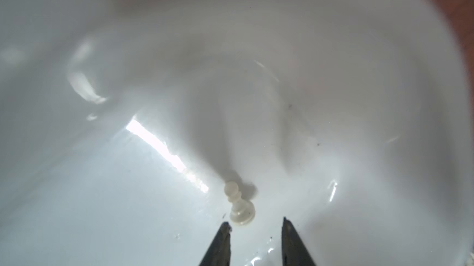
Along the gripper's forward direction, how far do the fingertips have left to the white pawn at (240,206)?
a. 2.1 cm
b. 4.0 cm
a
